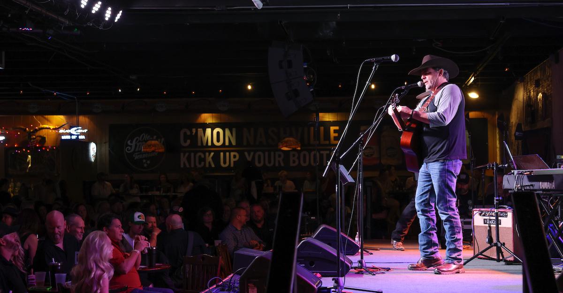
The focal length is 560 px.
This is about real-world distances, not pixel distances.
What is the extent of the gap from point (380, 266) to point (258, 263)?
6.53 feet

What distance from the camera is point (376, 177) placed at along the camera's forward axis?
51.1 ft

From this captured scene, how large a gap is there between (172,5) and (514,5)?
16.0 ft

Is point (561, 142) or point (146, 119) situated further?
point (146, 119)

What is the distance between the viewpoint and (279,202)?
5.87 feet

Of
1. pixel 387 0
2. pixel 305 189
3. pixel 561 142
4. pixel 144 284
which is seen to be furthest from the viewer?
pixel 305 189

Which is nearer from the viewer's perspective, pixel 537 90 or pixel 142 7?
pixel 142 7

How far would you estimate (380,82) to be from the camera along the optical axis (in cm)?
1505

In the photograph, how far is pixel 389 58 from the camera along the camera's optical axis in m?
4.32

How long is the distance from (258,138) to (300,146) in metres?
1.40

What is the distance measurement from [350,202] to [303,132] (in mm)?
4968

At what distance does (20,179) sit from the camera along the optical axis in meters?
18.0

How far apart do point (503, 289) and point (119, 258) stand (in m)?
3.12

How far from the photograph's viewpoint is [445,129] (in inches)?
169

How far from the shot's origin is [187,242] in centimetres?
670

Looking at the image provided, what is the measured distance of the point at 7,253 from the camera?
4590mm

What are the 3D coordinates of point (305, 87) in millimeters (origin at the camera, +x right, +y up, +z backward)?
(402, 979, -9234)

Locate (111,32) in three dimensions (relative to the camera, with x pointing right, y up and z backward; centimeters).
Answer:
(-286, 191, -933)

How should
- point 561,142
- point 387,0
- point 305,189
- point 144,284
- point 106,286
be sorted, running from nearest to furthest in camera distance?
point 106,286
point 144,284
point 387,0
point 561,142
point 305,189

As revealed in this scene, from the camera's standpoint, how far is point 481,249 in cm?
620

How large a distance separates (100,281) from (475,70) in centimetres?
1065

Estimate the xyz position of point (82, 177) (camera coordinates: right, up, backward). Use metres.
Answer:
(-6.01, -0.94, -16.81)

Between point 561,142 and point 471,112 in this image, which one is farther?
point 471,112
